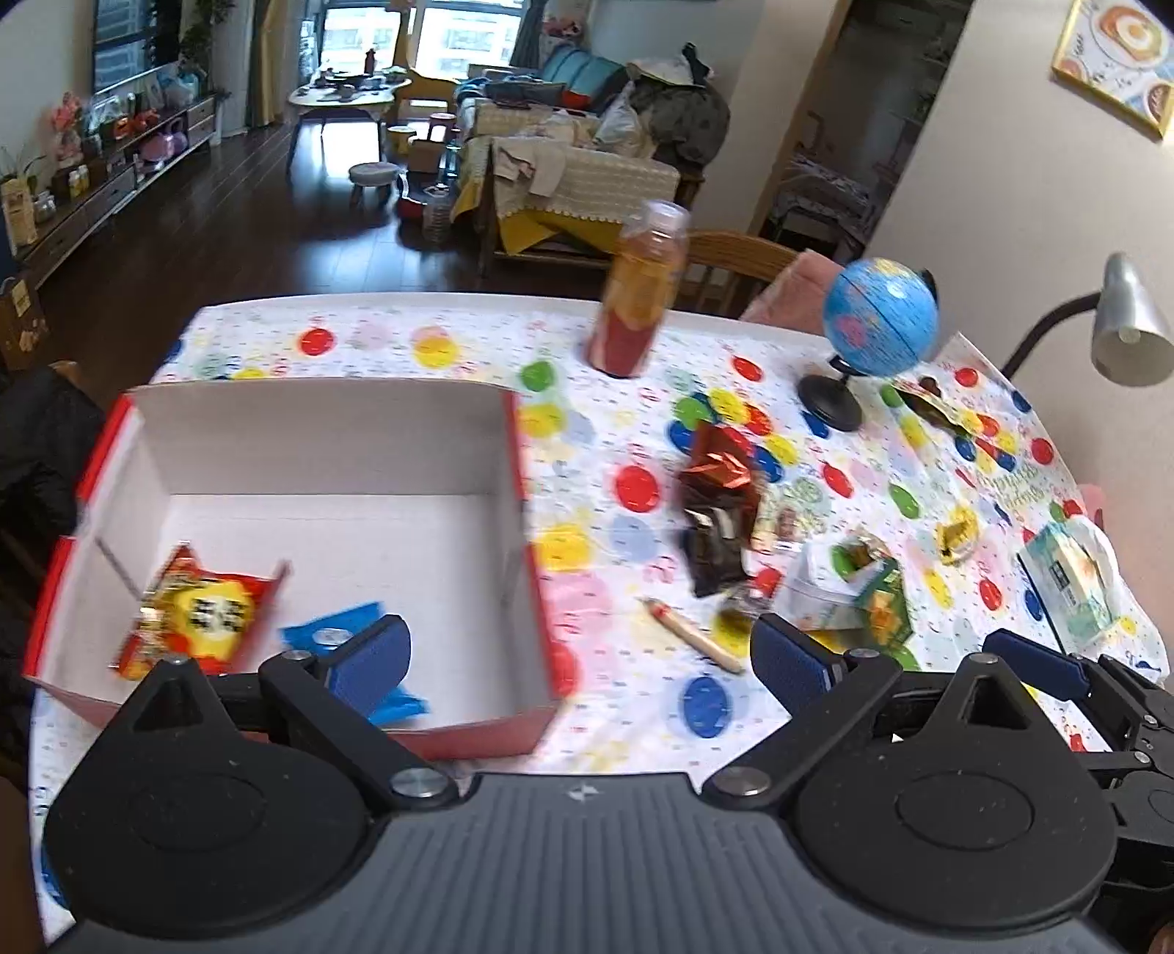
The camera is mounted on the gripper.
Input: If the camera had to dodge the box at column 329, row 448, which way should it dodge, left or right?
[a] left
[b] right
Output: b
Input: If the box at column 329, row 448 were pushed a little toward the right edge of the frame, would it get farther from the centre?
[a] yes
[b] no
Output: b
